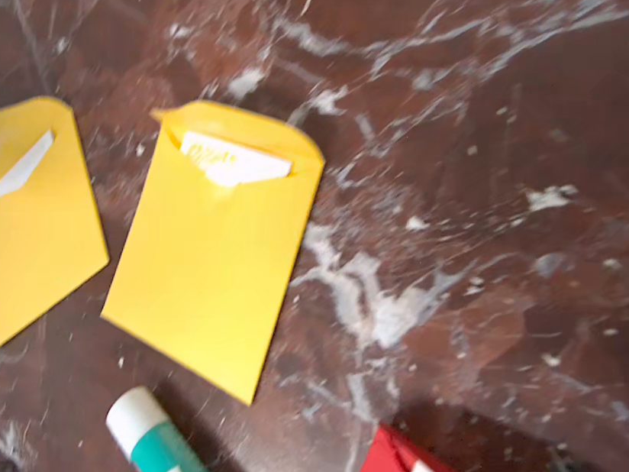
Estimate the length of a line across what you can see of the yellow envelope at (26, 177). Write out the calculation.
Real size ≈ 12.9 cm
Opposite edges: (13, 106), (52, 306)
Size in pixels = √((52 − 13)² + (306 − 106)²) = 204 px
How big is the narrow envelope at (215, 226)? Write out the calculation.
Real size ≈ 12.4 cm
Opposite edges: (176, 360), (250, 113)
Size in pixels = √((250 − 176)² + (360 − 113)²) = 258 px
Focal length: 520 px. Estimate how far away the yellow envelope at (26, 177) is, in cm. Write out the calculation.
Distance = focal length × real size ÷ size in pixels = 520 × 12.9 ÷ 204 = 32.9 cm
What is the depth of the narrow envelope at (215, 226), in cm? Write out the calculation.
Distance = focal length × real size ÷ size in pixels = 520 × 12.4 ÷ 258 = 25.0 cm
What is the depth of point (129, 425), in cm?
24.5
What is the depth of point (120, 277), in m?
0.296
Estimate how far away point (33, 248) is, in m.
0.341
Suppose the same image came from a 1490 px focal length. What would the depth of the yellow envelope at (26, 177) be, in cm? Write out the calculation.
Distance = focal length × real size ÷ size in pixels = 1490 × 12.9 ÷ 204 = 94.2 cm
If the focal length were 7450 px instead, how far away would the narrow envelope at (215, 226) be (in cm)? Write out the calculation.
Distance = focal length × real size ÷ size in pixels = 7450 × 12.4 ÷ 258 = 358.1 cm
